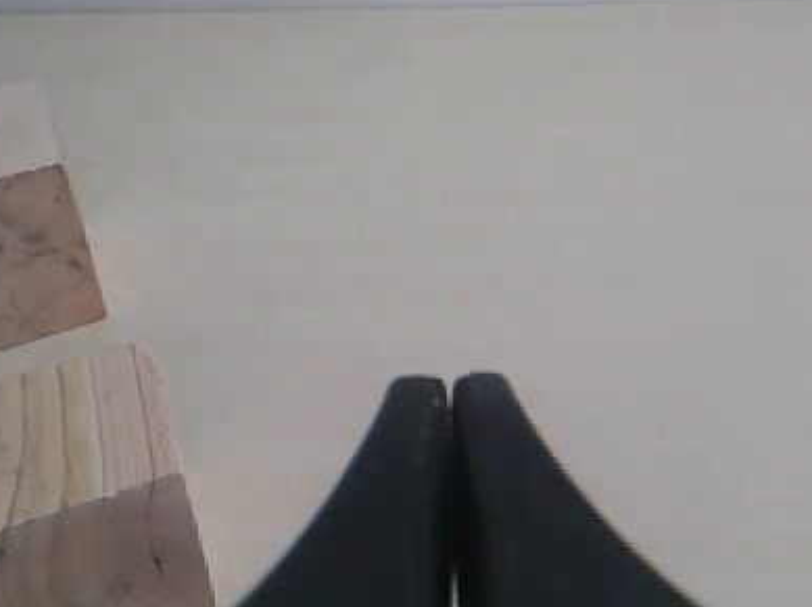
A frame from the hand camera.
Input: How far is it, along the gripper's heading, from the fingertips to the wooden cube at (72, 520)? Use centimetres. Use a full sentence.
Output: The axial distance from the jaws to the wooden cube at (72, 520) is 12.5 cm.
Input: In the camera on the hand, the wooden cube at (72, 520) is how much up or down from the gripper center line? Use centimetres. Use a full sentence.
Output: To line the gripper up with the wooden cube at (72, 520) in its own frame, it must move 11.0 cm down.
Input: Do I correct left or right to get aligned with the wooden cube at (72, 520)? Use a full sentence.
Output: To grasp the wooden cube at (72, 520), the jaws have to slide left.
